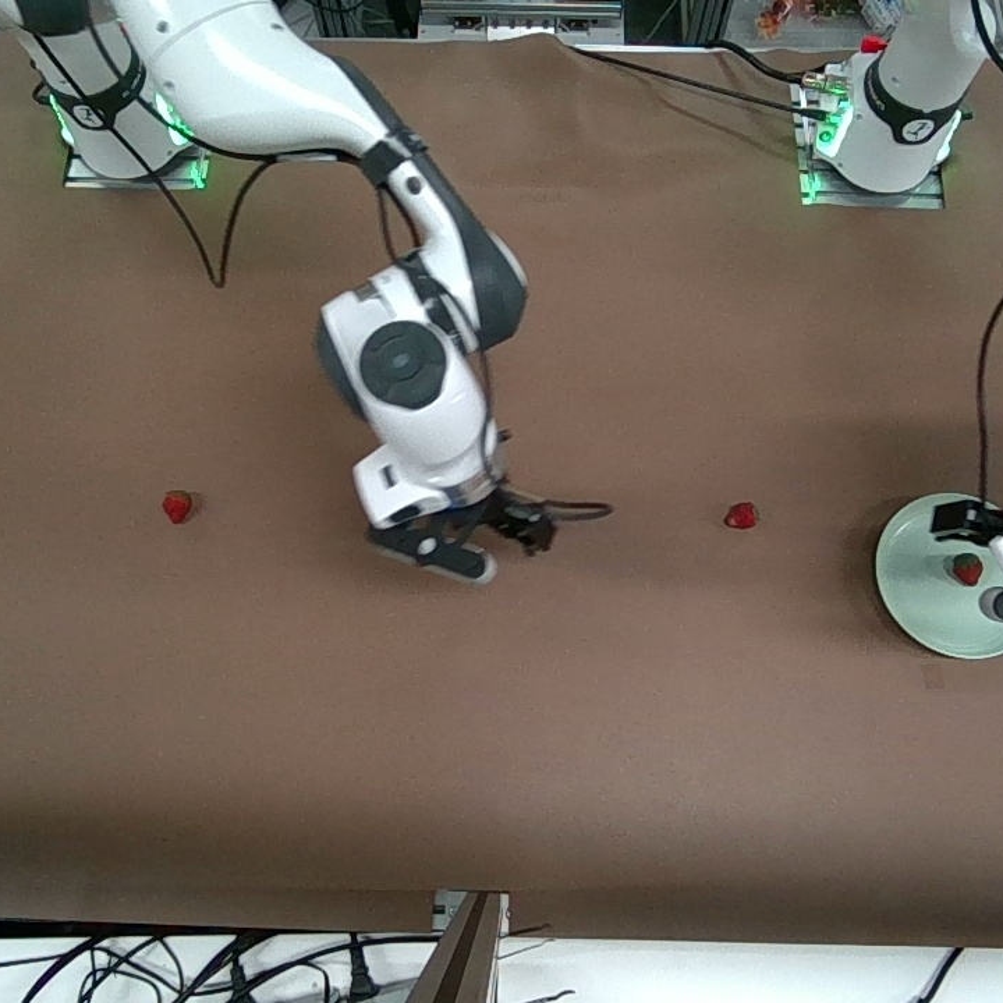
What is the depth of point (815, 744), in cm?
101.6
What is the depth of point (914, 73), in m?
1.078
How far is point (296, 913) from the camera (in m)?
0.962
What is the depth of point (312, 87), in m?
0.682
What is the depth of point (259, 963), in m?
0.953
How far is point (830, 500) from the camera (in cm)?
111.4
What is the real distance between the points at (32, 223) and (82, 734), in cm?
69.7
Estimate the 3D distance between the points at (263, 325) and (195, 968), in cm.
75.7
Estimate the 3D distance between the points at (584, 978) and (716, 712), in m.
0.314
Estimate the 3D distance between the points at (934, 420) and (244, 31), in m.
0.913
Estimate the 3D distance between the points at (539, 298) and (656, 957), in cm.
79.4
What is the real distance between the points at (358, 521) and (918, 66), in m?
0.851
